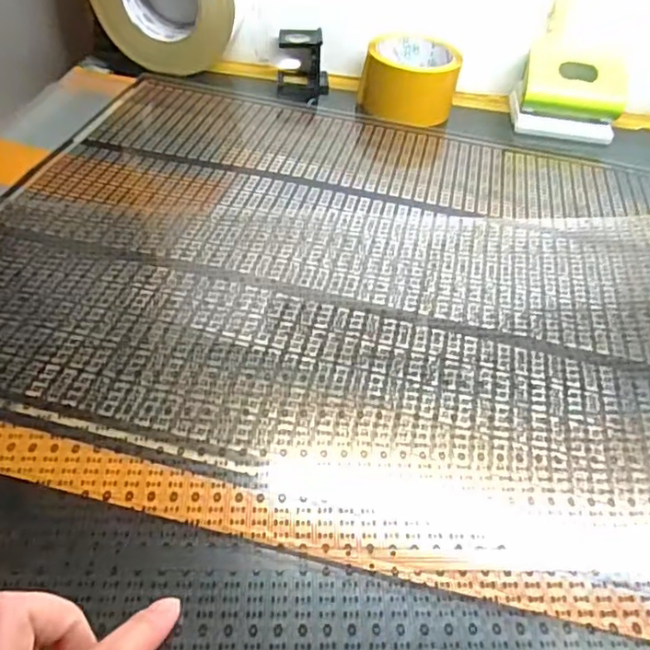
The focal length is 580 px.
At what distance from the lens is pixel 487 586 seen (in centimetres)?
25.7

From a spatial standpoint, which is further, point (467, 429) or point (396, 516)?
point (467, 429)

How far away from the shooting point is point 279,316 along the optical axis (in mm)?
362

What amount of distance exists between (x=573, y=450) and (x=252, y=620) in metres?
0.185

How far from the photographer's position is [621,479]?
0.300 metres

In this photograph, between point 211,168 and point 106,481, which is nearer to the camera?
point 106,481

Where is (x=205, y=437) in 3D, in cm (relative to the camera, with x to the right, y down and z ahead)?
(-6.1, 5.8, 29.6)

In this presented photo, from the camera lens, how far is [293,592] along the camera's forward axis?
250mm

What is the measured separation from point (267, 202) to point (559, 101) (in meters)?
0.336

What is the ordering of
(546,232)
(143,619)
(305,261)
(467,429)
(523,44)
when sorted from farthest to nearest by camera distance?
1. (523,44)
2. (546,232)
3. (305,261)
4. (467,429)
5. (143,619)

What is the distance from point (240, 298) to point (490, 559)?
20.8 centimetres

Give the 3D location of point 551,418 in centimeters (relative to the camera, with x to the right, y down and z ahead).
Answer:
(12.7, 5.2, 32.4)

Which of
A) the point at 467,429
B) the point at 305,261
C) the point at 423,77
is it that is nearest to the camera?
the point at 467,429

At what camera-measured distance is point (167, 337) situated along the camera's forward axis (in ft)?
1.122

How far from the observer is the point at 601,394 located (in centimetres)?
33.9

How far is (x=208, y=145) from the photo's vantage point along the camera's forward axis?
0.605 meters

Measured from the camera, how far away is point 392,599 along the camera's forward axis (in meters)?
0.251

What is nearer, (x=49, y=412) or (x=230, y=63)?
(x=49, y=412)

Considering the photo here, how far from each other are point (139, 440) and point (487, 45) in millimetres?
580

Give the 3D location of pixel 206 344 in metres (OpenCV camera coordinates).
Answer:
(-0.069, 0.012, 0.340)

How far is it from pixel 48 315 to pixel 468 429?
0.254 metres

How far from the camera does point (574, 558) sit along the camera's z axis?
0.268 m

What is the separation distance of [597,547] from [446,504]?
0.236 feet
